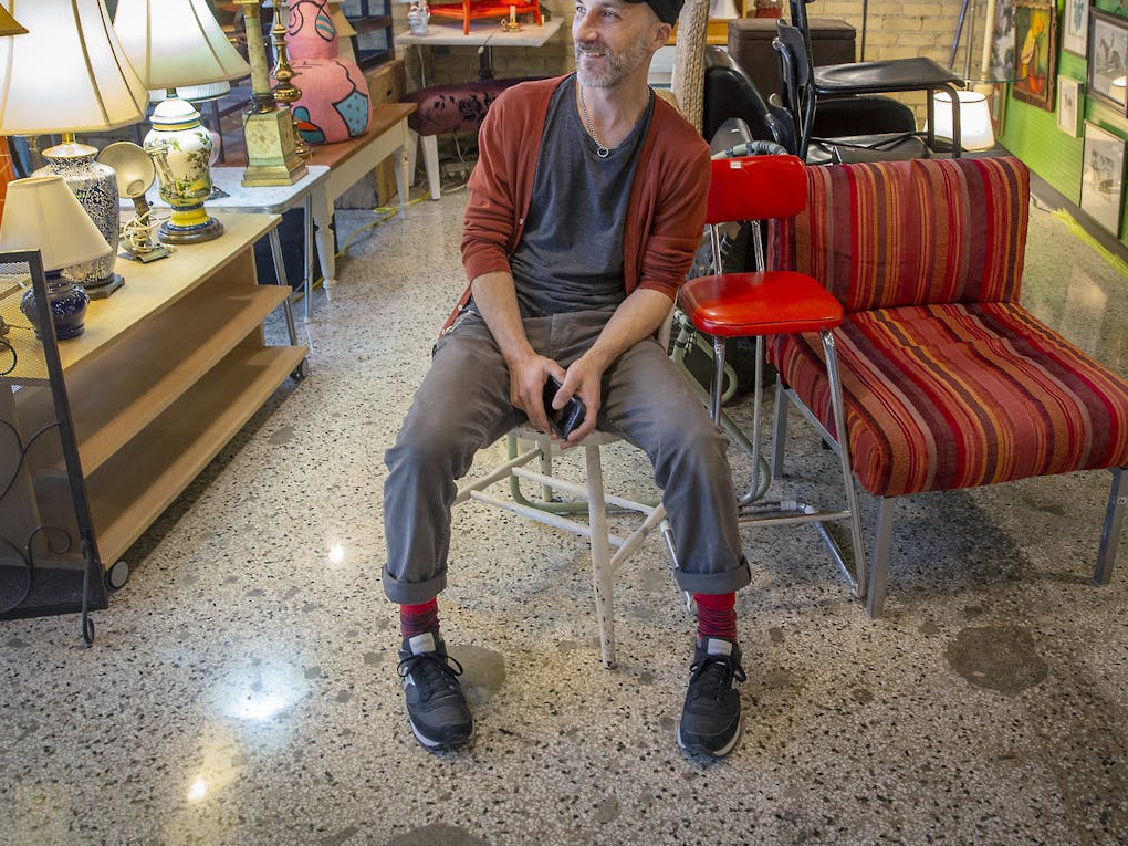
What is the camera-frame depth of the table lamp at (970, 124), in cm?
528.1
